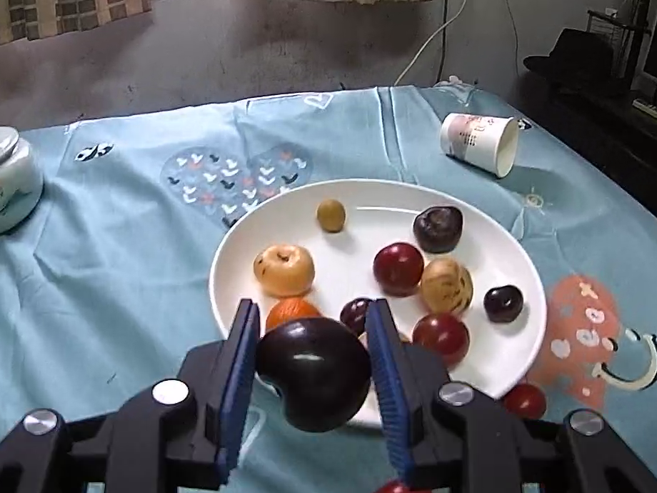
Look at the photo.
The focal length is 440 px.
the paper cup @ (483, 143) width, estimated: 6.0 cm
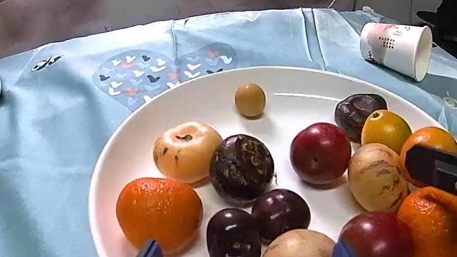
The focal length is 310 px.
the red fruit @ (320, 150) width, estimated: 3.9 cm
